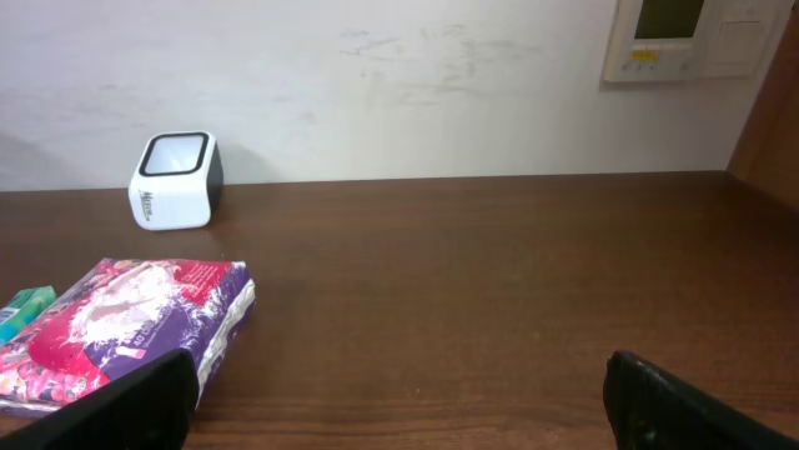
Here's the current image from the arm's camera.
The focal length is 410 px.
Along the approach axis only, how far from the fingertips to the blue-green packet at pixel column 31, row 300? 17.7 centimeters or so.
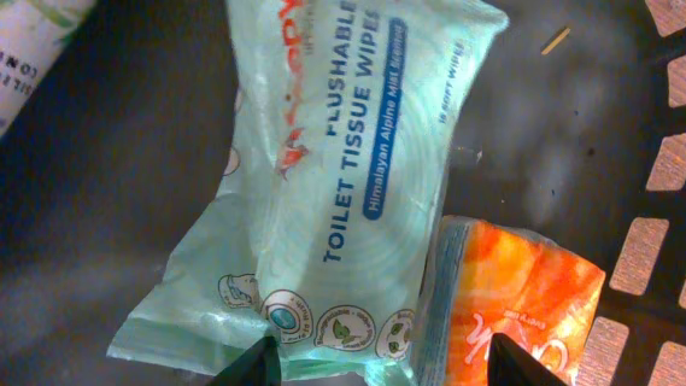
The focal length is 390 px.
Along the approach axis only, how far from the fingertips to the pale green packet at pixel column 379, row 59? 1.5 centimeters or so.
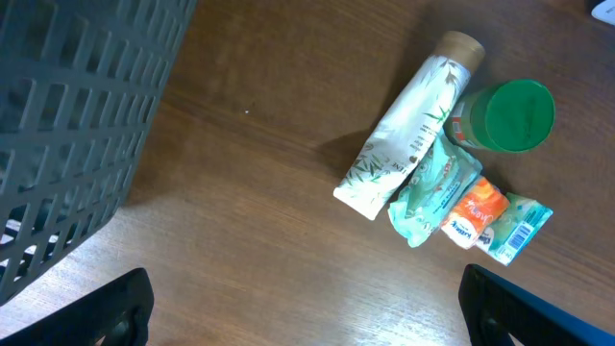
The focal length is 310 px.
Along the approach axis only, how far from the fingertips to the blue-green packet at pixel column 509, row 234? 20.0 centimeters or so.
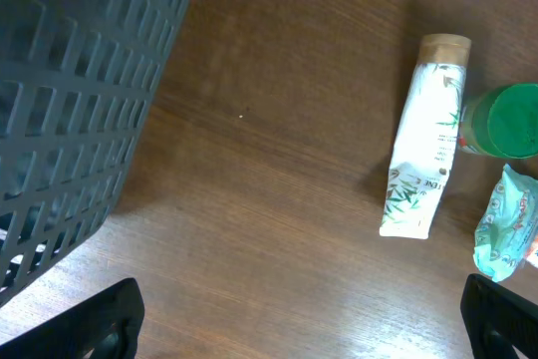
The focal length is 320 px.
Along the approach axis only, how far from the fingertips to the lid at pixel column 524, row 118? 20.5 centimeters or so.
